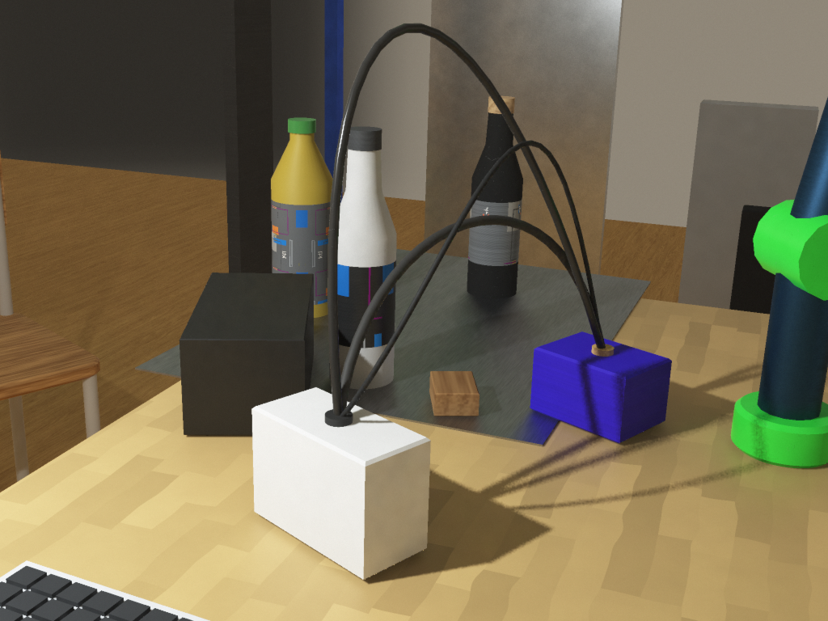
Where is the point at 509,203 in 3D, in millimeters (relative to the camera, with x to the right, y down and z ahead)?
(110, -123, 1172)

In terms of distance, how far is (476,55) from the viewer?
10.093 feet

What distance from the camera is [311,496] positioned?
0.650 metres

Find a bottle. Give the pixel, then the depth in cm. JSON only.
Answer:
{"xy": [365, 258], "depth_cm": 88.8}

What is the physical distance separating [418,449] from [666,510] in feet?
0.686

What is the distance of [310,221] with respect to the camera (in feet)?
3.550

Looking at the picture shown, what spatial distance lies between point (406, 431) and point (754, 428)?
31.6 centimetres

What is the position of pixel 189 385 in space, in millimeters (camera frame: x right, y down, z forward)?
(-178, 59, 809)

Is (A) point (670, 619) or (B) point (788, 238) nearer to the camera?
(A) point (670, 619)

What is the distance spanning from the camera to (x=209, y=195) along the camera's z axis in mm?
5776

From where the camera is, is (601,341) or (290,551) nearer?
(290,551)

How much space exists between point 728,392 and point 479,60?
2288 millimetres

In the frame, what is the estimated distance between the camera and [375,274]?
2.936ft

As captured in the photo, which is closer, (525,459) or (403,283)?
(525,459)

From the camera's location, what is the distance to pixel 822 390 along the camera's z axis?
0.803m

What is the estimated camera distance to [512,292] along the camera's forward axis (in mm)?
1213

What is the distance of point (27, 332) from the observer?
2.133 metres

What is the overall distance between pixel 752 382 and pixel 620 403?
22.0 cm
